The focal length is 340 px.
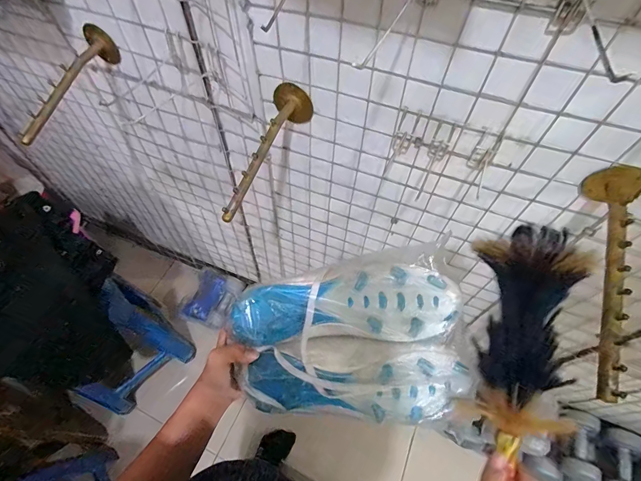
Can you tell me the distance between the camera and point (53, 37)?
0.69m

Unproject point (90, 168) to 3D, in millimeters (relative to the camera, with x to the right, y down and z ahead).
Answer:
(-792, -248, 1130)

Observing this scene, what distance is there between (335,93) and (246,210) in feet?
1.64

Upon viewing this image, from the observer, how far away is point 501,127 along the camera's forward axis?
19.47 inches

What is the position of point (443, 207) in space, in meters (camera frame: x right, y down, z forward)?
(0.234, -0.062, 0.665)

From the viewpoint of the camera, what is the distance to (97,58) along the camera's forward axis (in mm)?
679

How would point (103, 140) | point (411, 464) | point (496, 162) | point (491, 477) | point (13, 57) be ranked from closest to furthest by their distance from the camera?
point (491, 477)
point (496, 162)
point (13, 57)
point (103, 140)
point (411, 464)

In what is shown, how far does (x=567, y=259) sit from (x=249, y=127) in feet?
1.90

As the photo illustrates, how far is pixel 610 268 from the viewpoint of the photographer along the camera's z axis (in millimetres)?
442

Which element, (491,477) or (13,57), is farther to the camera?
(13,57)

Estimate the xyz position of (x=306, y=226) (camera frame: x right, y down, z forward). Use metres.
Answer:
(-0.039, -0.037, 0.898)

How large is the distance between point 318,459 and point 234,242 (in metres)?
0.84

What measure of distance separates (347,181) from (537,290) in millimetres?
437

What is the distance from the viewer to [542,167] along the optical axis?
522mm

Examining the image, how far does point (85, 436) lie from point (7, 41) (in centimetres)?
117.3

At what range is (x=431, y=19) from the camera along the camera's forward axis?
0.42m

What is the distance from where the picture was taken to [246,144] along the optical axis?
73.6cm

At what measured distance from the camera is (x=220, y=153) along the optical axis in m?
0.81

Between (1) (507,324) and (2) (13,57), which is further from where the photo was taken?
(2) (13,57)

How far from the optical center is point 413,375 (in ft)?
1.18

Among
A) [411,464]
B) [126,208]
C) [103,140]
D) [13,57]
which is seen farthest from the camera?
[126,208]

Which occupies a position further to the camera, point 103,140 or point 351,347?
point 103,140

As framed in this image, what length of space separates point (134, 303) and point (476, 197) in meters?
1.15
